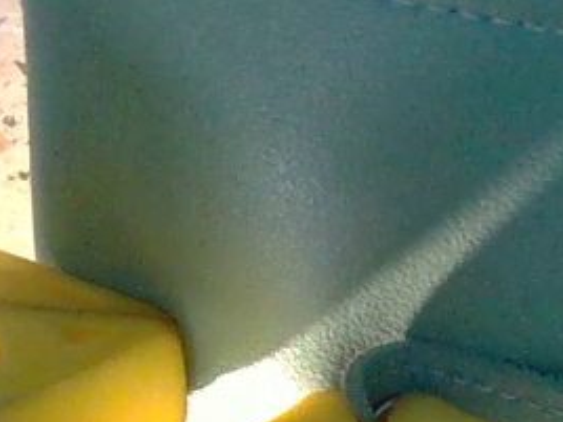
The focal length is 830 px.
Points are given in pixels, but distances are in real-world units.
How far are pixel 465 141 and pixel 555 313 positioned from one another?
0.021 metres

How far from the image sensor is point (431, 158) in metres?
0.081

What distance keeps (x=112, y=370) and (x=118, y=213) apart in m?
0.019

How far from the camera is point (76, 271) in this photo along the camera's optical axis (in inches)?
4.21

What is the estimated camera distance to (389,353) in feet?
0.298

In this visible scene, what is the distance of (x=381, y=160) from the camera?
8.2cm

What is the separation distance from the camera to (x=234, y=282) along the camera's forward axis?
0.096 meters

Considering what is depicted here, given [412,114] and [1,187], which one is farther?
[1,187]

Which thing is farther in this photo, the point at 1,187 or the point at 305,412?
the point at 1,187

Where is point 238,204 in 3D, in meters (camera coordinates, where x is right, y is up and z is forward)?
(-0.004, 0.001, 0.091)

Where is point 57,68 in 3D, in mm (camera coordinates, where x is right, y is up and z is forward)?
(-25, 16, 94)

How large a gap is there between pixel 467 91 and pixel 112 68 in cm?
3.8

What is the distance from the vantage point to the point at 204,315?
0.327ft

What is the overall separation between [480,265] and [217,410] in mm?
40

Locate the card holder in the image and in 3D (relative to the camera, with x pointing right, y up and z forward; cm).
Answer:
(343,131), at (0.6, 0.8, 8.2)

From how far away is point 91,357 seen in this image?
88 mm

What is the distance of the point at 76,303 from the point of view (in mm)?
100

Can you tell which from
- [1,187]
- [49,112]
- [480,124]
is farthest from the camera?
[1,187]
